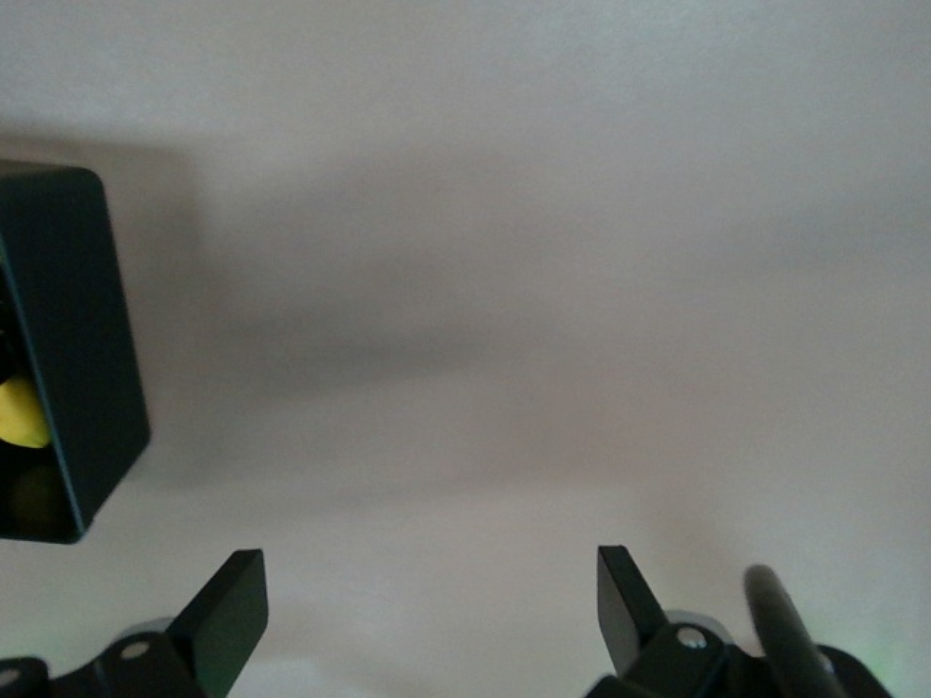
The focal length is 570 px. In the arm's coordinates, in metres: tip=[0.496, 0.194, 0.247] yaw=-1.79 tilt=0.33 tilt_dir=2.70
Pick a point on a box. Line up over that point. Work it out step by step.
Box: at (73, 378)
Spot straight below the gripper: (476, 285)
Offset right in the picture ≈ -0.247 m
Offset up in the picture ≈ -0.037 m
Picture right, in the arm's axes = (cos(yaw), sin(yaw)) = (cos(-1.79), sin(-1.79)) = (-0.217, -0.976)
Picture up, in the arm's axes = (-sin(yaw), cos(yaw)) = (0.976, -0.217)
Move = offset right × picture right + offset up × picture up = -0.247 × (-0.217, -0.976) + (-0.037) × (0.976, -0.217) = (0.017, 0.249) m
New position = tip + move = (0.496, 0.194) + (0.017, 0.249) = (0.513, 0.443) m
Length of the move = √(0.017² + 0.249²) = 0.250 m
Lined up before the move (within 0.02 m)? 0.250 ≥ 0.02, so no
